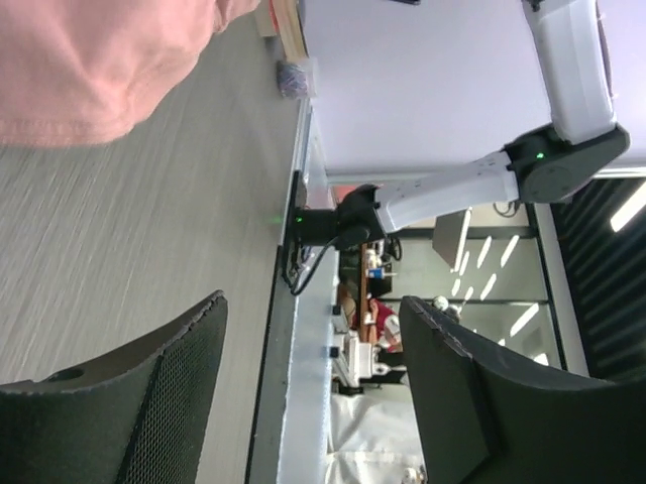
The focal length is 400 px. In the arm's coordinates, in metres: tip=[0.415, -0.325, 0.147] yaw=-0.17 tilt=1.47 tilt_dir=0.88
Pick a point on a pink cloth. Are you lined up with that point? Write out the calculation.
Pink cloth: pixel (88, 66)
Going straight down, the gripper lands at: (25, 295)
Error right in the image ≈ -0.029 m (measured parallel to the ground, though from here the point appears right of the landing spot)
Error up in the image ≈ 0.086 m
Image right, in the arm's axes = (cos(yaw), sin(yaw)) = (cos(-0.17), sin(-0.17)) = (0.986, -0.169)
Image up, in the arm's axes = (-sin(yaw), cos(yaw)) = (0.169, 0.986)
Move = error right × image right + error up × image up = -0.029 × (0.986, -0.169) + 0.086 × (0.169, 0.986) = (-0.014, 0.090) m
New position = tip + move = (0.415, -0.325) + (-0.014, 0.090) = (0.401, -0.235) m
Length of the move = √((-0.014)² + 0.090²) = 0.091 m
Lined up (within 0.02 m)? 0.091 ≥ 0.02, so no
